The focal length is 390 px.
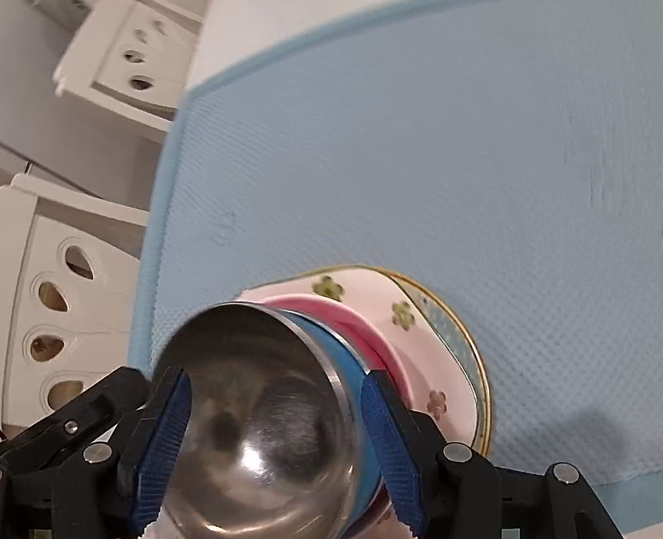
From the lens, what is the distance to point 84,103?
438 mm

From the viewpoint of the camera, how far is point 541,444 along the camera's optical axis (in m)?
0.197

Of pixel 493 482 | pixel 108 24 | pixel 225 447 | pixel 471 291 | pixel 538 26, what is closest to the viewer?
pixel 493 482

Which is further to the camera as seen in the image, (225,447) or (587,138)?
(587,138)

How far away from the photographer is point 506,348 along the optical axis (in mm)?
227

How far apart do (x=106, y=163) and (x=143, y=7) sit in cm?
53.7

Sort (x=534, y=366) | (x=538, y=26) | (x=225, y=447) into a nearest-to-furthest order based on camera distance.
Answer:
(x=225, y=447)
(x=534, y=366)
(x=538, y=26)

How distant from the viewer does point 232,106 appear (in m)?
0.407

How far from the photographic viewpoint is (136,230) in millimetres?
492

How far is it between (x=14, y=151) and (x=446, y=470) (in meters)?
1.039

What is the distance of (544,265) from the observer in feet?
0.763

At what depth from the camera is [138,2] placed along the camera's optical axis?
0.549m

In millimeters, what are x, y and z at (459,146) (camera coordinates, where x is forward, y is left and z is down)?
(282, -102, -95)

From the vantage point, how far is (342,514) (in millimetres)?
124

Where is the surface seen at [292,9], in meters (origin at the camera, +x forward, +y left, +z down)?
(0.455, 0.041, -0.366)

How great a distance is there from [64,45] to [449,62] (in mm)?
1094

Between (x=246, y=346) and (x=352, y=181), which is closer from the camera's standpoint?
(x=246, y=346)

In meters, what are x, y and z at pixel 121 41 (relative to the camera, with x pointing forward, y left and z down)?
(0.505, 0.340, -0.398)

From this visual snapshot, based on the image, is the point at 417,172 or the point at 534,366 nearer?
the point at 534,366

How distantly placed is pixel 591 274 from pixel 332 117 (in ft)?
0.835

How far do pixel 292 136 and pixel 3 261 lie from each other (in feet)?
1.192

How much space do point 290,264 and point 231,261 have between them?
6.2 cm

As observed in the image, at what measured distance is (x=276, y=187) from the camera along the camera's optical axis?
341mm
